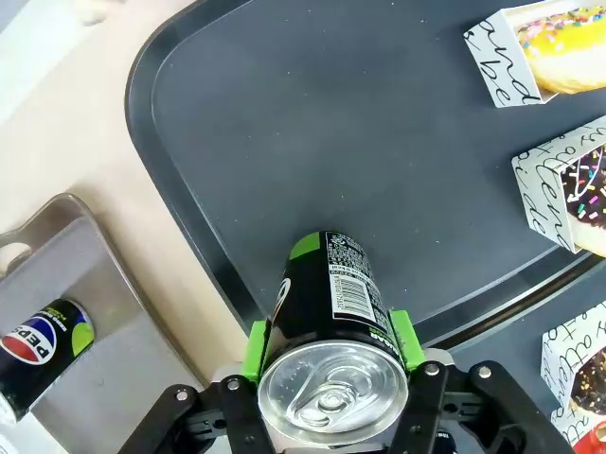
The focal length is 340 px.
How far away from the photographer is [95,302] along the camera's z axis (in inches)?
9.49

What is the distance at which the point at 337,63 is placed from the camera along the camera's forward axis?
7.21 inches

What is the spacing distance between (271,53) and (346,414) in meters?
0.188

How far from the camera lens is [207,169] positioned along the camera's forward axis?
0.206 metres

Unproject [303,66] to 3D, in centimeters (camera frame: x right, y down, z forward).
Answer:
(0.0, -9.7, 18.5)

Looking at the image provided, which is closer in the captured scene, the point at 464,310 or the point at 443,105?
the point at 443,105

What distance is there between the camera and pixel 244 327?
22.6 centimetres

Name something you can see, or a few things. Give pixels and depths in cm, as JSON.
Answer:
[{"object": "can", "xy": [327, 303], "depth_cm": 12.0}]

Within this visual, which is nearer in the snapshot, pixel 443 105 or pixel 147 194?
pixel 443 105

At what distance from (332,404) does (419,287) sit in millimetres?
138

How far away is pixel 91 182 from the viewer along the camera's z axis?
0.215 metres

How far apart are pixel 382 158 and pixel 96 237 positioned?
20.8 cm

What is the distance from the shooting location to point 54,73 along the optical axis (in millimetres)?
191

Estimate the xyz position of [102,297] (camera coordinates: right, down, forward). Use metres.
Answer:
(-0.160, 0.052, 0.239)

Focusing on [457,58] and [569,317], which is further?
[569,317]

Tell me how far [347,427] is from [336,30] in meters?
0.199

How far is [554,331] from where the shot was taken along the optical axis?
0.741ft

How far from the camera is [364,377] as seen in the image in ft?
0.338
